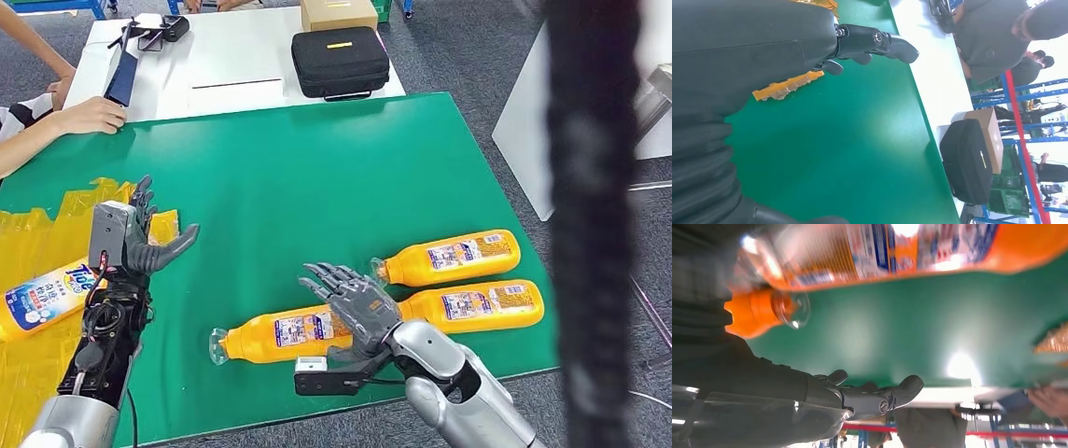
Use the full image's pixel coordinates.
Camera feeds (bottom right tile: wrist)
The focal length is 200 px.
How distant is the surface at (1007,410) from the surface at (995,404)? No need to be exact. Tell me briefly.
=> Approximately 9cm.
Which object, the surface at (995,404) or the surface at (960,421), has more distance to the camera? Answer in a sentence.
=> That's the surface at (960,421).
quick q: the surface at (1066,386) under 30cm from the cam? Answer yes or no.
=> no
